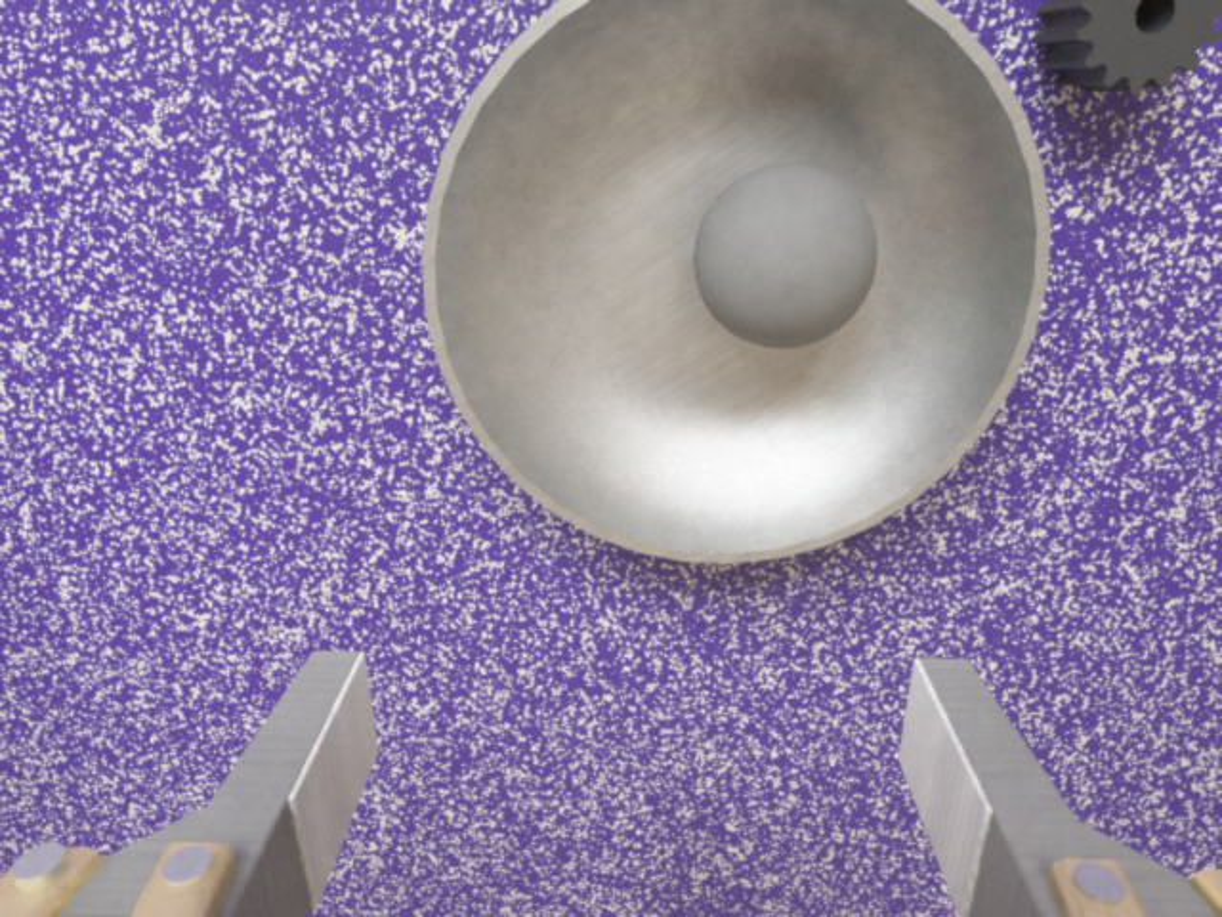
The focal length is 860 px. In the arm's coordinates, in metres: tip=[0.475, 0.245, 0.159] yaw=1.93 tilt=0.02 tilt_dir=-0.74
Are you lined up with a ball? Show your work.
Ball: at (785, 256)
Where the gripper would land: (645, 400)
Gap right in the image ~ 0.030 m
Gap up in the image ~ 0.048 m
Image right, in the arm's axes = (cos(yaw), sin(yaw)) = (cos(1.93), sin(1.93)) = (-0.352, 0.936)
Image up, in the arm's axes = (-sin(yaw), cos(yaw)) = (-0.936, -0.352)
Move = gap right * image right + gap up * image up = 0.030 * (-0.352, 0.936) + 0.048 * (-0.936, -0.352) = (-0.055, 0.011) m
New position = tip + move = (0.475, 0.245) + (-0.055, 0.011) = (0.420, 0.256) m
Distance to move = sqrt((-0.055)**2 + 0.011**2) = 0.056 m
Lined up (within 0.02 m)? 0.056 >= 0.02, so no
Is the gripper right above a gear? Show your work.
Gear: at (1119, 44)
Where the gripper would land: (645, 400)
Gap right in the image ~ 0.101 m
Gap up in the image ~ 0.089 m
Image right, in the arm's axes = (cos(yaw), sin(yaw)) = (cos(1.93), sin(1.93)) = (-0.352, 0.936)
Image up, in the arm's axes = (-sin(yaw), cos(yaw)) = (-0.936, -0.352)
Move = gap right * image right + gap up * image up = 0.101 * (-0.352, 0.936) + 0.089 * (-0.936, -0.352) = (-0.119, 0.063) m
New position = tip + move = (0.475, 0.245) + (-0.119, 0.063) = (0.356, 0.308) m
Distance to move = sqrt((-0.119)**2 + 0.063**2) = 0.135 m
Lined up (within 0.02 m)? 0.135 >= 0.02, so no
